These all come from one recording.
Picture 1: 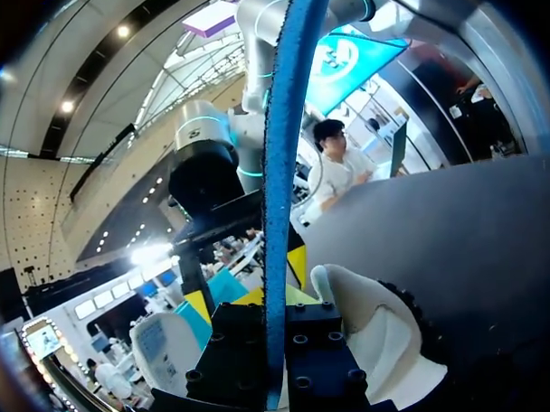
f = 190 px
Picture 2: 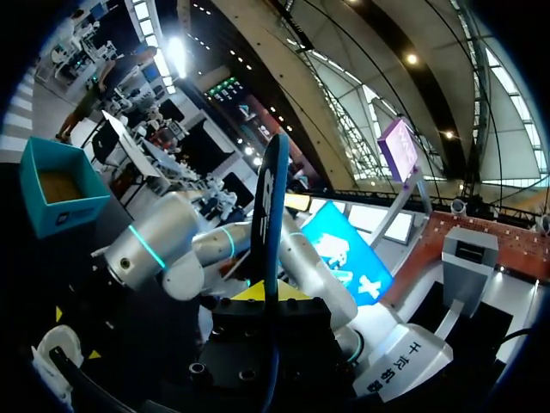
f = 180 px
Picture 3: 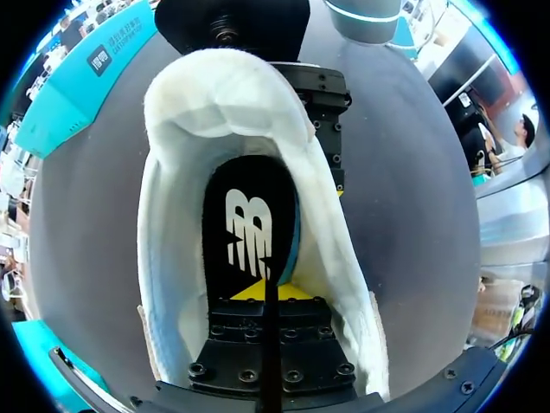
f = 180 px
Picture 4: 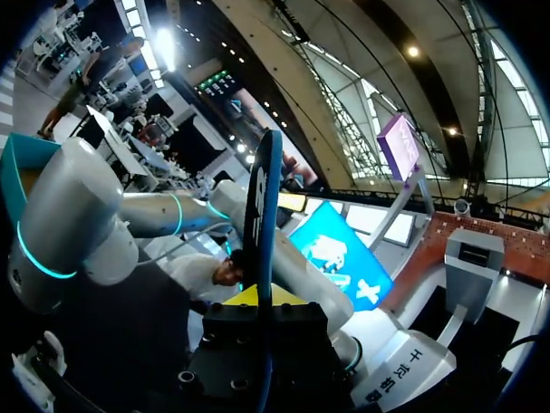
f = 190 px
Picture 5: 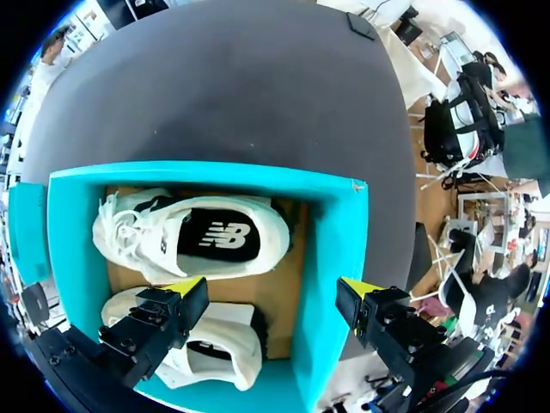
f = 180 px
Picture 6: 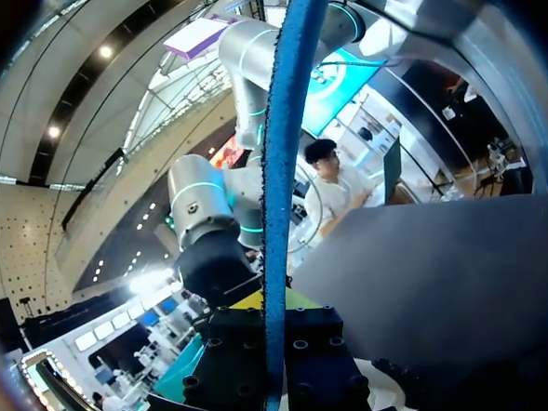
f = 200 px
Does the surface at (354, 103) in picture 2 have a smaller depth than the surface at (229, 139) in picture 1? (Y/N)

N.

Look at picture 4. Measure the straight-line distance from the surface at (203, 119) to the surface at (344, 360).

706.2 cm.

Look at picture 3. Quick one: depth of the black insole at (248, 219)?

10.3 cm.

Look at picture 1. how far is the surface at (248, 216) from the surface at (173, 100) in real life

711.2 cm.

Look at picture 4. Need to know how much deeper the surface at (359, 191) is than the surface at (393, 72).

242.5 cm.

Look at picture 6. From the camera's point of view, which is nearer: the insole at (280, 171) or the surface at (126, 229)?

The insole at (280, 171).

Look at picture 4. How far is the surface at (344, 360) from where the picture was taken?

34.0 cm.

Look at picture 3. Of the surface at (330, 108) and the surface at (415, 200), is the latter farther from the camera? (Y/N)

Y.

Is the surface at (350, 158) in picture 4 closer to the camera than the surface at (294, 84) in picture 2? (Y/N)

N.

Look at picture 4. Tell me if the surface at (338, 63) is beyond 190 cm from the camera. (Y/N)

Y.

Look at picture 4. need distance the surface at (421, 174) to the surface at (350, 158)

407.5 cm.

